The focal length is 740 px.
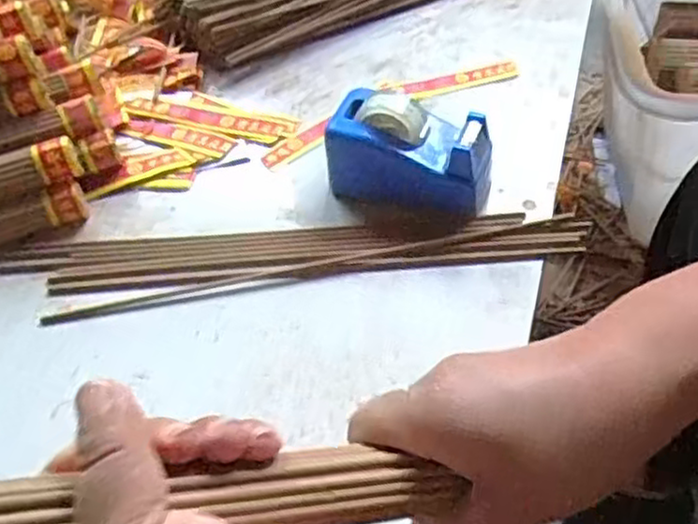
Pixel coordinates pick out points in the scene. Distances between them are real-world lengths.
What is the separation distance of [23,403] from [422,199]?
9.80 inches

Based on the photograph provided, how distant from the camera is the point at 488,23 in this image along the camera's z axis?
0.59m

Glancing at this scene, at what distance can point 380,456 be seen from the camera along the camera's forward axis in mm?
257

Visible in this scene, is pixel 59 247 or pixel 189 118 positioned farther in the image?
pixel 189 118

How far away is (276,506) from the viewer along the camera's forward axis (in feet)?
0.79

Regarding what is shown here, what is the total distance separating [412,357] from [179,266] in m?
0.15

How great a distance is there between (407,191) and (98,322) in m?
0.20

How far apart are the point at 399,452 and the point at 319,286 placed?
0.630 feet

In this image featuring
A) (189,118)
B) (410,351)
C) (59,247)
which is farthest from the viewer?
(189,118)

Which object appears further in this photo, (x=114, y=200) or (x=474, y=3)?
(x=474, y=3)

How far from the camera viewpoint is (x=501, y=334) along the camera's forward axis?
0.42 meters

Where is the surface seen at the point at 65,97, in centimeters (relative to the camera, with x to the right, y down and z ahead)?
(-18.7, -11.0, 50.8)

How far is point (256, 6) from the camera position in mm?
583

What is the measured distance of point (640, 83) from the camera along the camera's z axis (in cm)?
69.6

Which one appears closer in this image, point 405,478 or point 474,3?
point 405,478

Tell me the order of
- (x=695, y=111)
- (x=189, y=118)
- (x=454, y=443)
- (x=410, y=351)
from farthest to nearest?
(x=695, y=111)
(x=189, y=118)
(x=410, y=351)
(x=454, y=443)

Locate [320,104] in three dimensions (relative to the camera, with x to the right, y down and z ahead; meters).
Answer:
(-0.020, -0.117, 0.548)

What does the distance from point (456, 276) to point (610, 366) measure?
193mm

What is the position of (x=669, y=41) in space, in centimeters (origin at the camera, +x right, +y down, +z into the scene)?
(42.5, -29.2, 93.6)

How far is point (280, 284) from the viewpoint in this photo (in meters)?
0.44

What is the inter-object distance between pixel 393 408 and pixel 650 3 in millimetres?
904

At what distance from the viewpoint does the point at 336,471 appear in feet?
0.82

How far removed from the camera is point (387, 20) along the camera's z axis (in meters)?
0.60
